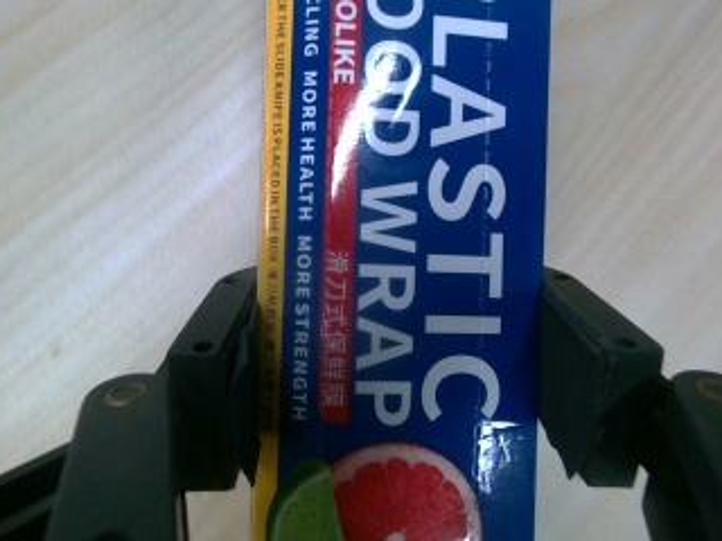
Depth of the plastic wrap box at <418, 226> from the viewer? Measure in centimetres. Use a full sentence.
The plastic wrap box at <418, 226> is at a depth of 8.9 centimetres.
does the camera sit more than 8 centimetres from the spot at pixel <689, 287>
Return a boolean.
true
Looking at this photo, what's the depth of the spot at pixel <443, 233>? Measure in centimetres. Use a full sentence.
The z-distance from the camera to the spot at pixel <443, 233> is 9.0 centimetres.
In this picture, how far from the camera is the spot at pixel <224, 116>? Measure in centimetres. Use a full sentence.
The spot at pixel <224, 116> sits 13.4 centimetres from the camera.
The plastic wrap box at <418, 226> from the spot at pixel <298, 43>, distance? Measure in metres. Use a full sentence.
The segment joining the plastic wrap box at <418, 226> and the spot at pixel <298, 43> has a length of 0.040 metres.
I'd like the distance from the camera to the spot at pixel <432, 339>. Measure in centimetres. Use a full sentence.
The camera is separated from the spot at pixel <432, 339> by 8.8 centimetres.
